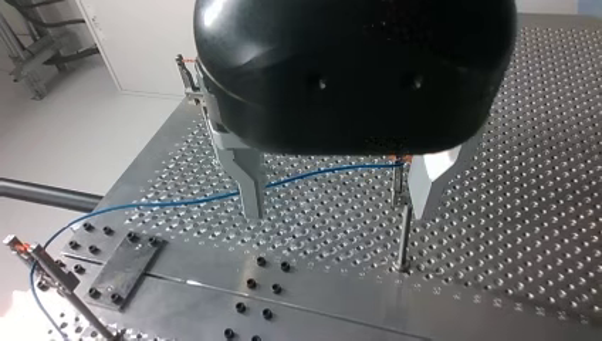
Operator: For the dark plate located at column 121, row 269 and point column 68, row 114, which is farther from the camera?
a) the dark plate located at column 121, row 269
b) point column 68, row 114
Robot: b
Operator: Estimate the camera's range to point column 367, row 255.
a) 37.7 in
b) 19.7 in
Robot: b
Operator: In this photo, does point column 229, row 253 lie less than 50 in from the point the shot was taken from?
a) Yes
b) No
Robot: a
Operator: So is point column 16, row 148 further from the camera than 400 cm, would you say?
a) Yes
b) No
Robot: b
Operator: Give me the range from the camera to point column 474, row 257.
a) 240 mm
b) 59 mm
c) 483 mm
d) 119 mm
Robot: c
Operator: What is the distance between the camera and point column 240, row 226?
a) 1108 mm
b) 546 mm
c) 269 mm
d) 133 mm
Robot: b
